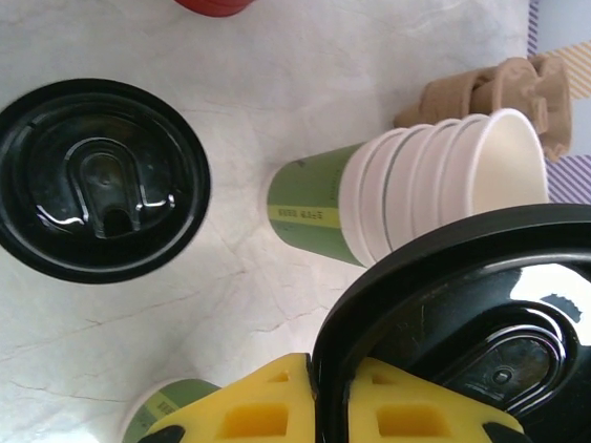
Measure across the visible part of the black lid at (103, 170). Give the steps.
Actual size ≈ 8.8 cm
Endpoints: (103, 80), (103, 282)
Size in the image = 282 − 80 = 202 px
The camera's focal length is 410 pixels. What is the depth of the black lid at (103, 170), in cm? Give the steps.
Depth = focal length × actual size ÷ size in the image = 410 × 8.8 ÷ 202 = 17.9 cm
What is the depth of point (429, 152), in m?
0.191
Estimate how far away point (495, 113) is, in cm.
18.1
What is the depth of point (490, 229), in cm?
7.4
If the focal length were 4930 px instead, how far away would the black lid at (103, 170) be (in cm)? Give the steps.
Depth = focal length × actual size ÷ size in the image = 4930 × 8.8 ÷ 202 = 214.8 cm
